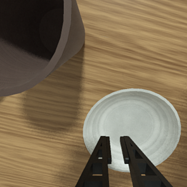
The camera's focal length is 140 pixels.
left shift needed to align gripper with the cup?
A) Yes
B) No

A) Yes

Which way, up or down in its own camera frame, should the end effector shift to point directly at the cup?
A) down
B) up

B) up

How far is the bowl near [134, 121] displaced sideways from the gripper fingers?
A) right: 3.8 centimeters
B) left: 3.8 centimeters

A) right: 3.8 centimeters

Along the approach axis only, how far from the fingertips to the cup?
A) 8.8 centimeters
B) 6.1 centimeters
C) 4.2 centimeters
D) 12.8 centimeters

B) 6.1 centimeters

